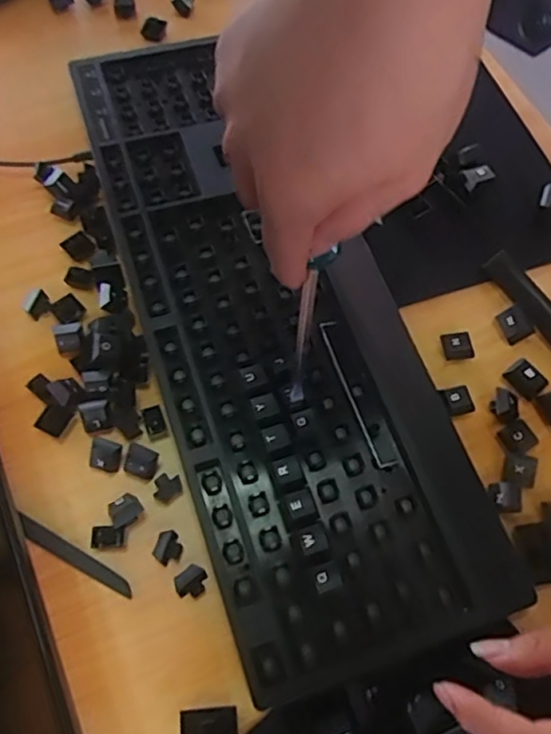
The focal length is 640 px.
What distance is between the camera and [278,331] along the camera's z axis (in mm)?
383

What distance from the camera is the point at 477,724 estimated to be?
0.269 m

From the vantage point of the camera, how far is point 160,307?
0.383 metres

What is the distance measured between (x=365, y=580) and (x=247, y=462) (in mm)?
87

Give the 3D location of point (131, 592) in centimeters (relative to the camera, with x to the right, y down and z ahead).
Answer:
(-7.6, 11.9, 33.4)

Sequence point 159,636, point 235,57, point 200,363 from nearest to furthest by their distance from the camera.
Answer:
1. point 235,57
2. point 159,636
3. point 200,363

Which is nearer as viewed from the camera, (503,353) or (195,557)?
(195,557)

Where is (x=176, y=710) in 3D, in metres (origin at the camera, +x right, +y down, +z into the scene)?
(-0.049, 0.168, 0.311)

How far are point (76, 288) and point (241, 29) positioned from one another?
231 millimetres

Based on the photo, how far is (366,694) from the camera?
0.307 metres

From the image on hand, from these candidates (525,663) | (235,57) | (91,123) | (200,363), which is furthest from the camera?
(91,123)

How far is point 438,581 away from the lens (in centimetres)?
33.2

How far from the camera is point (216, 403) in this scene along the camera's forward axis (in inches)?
14.40

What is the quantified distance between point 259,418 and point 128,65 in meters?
0.295

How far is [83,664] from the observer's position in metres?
0.318

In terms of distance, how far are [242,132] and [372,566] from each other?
0.226m

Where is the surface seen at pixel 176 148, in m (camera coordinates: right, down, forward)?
(-0.067, -0.149, 0.434)

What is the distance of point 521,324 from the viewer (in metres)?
0.397

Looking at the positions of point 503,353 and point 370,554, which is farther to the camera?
point 503,353

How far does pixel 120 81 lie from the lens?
0.461m

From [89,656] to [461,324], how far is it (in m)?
0.292

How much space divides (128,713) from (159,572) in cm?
6.7

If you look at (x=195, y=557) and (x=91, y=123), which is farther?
(x=91, y=123)
